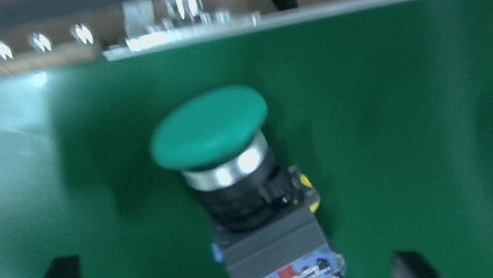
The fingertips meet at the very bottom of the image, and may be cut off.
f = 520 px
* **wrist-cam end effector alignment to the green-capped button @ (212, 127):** Left: 1 centimeter, up: 4 centimeters.
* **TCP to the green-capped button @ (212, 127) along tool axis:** 2 centimeters.
